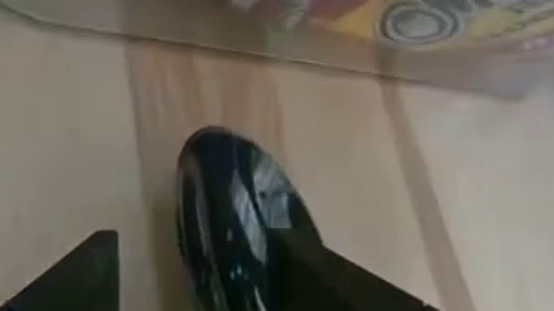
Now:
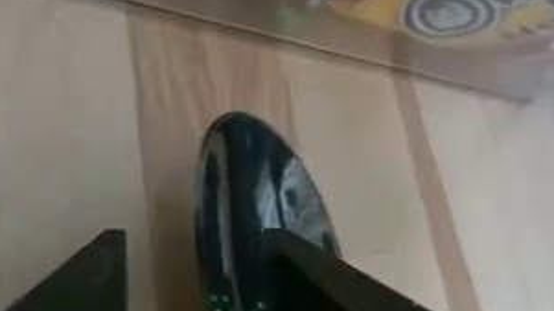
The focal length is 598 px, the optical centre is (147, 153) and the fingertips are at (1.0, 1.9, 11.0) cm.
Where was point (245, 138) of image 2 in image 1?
[219, 150]
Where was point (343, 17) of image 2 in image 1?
[329, 32]
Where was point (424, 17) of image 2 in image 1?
[397, 29]
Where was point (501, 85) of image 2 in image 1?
[491, 83]
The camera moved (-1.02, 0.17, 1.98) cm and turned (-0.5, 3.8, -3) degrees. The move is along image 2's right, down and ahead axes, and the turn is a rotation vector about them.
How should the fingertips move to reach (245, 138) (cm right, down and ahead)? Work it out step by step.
In image 1: (219, 150)
Lens distortion: small
With the camera's turn undone = (219, 150) rotated by (0.5, -3.8, 3) degrees = (179, 148)
Disparity in x = 179 - 245 = -66 px
Pixels from centre = 179 - 147 = 32 px
Depth = (focal length * move right - pixels from centre * move ahead) / disparity = (598 * (-1.02) - 32 * 1.98) / (-66) = (-609.96 - 63.36) / (-66) = -673.32 / (-66) = 10.2 cm
Right of the camera = (x - centre x) * depth / focal length = (245 - 147) * 10.2 / 598 = 1.7 cm
Down from the camera = (y - centre y) * depth / focal length = (138 - 153) * 10.2 / 598 = -0.3 cm
Offset = (right, down, depth) - fingertips = (1.7, -0.3, 10.2) - (1.0, 1.9, 11.0) = (0.7, -2.2, -0.8) cm
If I closed now, would that point be between the fingertips? no
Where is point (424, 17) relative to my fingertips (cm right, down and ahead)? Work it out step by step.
In image 1: (397, 29)
Lens distortion: small
With the camera's turn undone = (397, 29) rotated by (0.5, -3.8, 3) degrees = (358, 39)
Disparity in x = 358 - 424 = -66 px
Pixels from centre = 358 - 147 = 211 px
Depth = (focal length * move right - pixels from centre * move ahead) / disparity = (598 * (-1.02) - 211 * 1.98) / (-66) = (-609.96 - 417.78) / (-66) = -1027.74 / (-66) = 15.6 cm
Right of the camera = (x - centre x) * depth / focal length = (424 - 147) * 15.6 / 598 = 7.2 cm
Down from the camera = (y - centre y) * depth / focal length = (17 - 153) * 15.6 / 598 = -3.5 cm
Offset = (right, down, depth) - fingertips = (7.2, -3.5, 15.6) - (1.0, 1.9, 11.0) = (6.2, -5.4, 4.6) cm
If I closed now, would that point be between the fingertips? no
